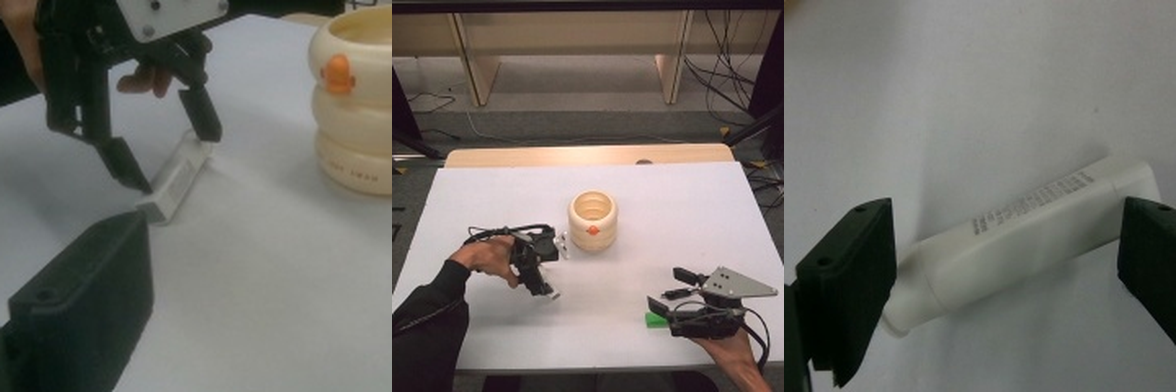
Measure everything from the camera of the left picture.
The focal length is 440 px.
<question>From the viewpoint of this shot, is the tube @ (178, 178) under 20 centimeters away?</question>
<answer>Nope</answer>
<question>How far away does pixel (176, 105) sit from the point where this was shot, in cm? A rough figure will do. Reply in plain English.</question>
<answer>Seen from the camera, pixel (176, 105) lies at a depth of 46 centimeters.</answer>
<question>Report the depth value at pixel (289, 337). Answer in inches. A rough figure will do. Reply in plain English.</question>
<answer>The z-distance from the camera to pixel (289, 337) is 8 inches.</answer>
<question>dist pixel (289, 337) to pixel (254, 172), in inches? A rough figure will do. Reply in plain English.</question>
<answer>Going straight from pixel (289, 337) to pixel (254, 172) covers 6 inches.</answer>
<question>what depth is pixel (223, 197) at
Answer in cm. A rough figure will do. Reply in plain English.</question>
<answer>From the lens, pixel (223, 197) is about 32 centimeters away.</answer>
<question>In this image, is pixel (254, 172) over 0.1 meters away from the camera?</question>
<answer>Yep</answer>
